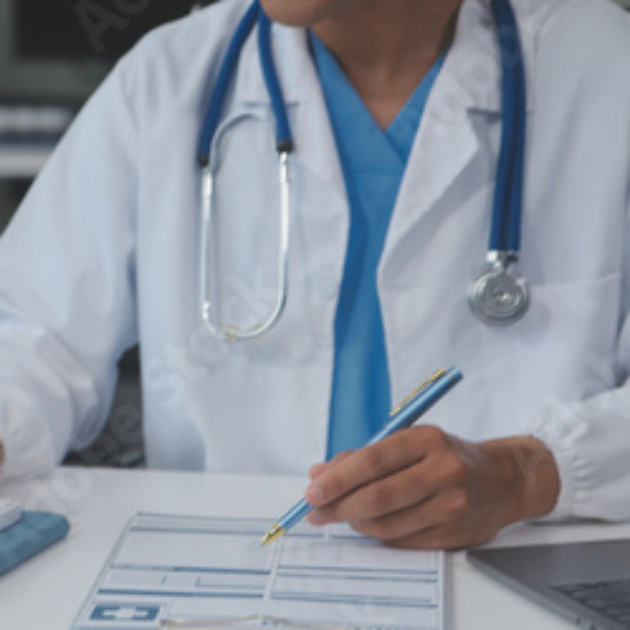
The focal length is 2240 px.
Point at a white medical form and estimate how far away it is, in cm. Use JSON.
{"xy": [264, 588], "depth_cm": 133.6}
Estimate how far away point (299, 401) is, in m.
1.828
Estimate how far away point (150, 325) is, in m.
1.880
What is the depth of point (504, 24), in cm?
183.4
